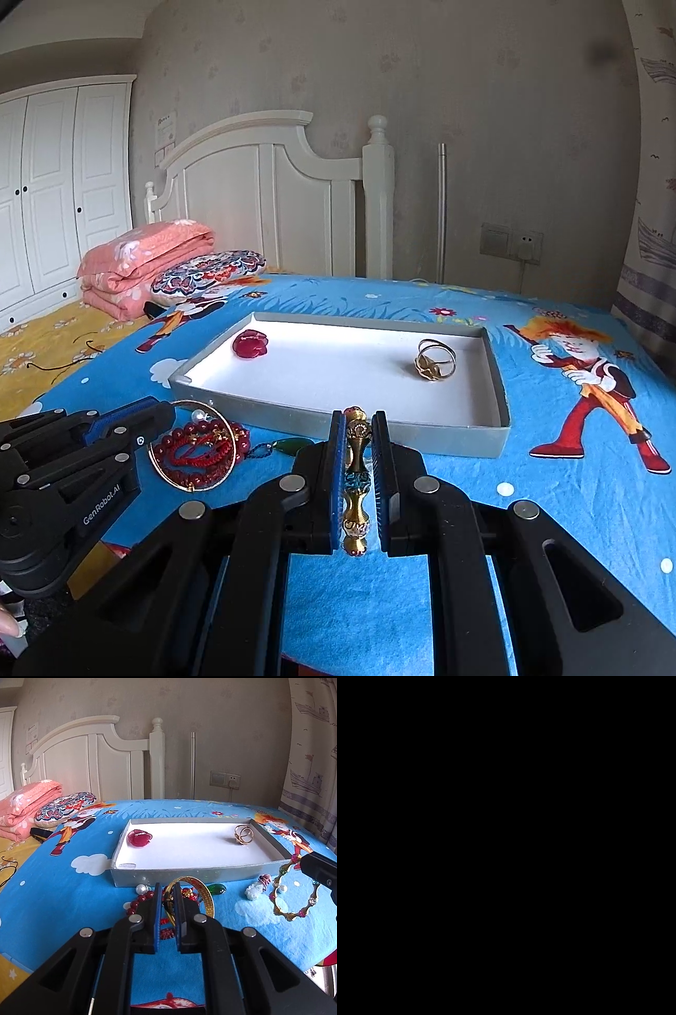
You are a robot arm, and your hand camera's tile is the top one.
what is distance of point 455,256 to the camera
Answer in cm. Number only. 85.4
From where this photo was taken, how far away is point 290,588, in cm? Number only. 13.4
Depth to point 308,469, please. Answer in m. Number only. 0.084
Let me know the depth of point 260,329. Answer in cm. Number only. 40.0
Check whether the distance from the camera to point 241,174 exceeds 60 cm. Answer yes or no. yes
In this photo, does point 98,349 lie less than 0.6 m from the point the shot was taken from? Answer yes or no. no
